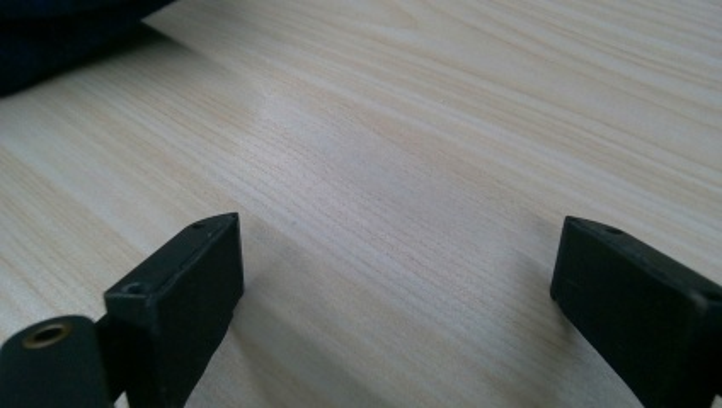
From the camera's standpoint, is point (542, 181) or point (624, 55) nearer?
point (542, 181)

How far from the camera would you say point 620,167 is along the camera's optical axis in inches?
4.80

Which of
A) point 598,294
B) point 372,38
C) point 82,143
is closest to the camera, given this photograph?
point 598,294

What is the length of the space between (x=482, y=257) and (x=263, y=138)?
3.24 inches

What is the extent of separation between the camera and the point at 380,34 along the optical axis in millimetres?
152

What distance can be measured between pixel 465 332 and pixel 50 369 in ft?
0.28

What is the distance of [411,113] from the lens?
0.438 feet

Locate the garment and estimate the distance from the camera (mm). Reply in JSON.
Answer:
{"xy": [58, 33], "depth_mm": 138}

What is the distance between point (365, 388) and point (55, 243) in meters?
0.10

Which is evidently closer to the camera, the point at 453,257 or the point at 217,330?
the point at 217,330

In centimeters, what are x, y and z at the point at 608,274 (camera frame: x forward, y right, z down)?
(7.3, 5.0, 1.4)

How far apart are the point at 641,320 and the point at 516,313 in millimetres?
37

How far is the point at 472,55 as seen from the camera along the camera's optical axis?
0.482 feet

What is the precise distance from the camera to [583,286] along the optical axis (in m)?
0.08

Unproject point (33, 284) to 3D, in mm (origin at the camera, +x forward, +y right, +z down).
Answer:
(106, -94, 23)

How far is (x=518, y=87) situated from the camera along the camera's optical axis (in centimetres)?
13.9

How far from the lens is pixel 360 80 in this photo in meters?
0.14

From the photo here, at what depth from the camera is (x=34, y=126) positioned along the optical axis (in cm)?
13.2
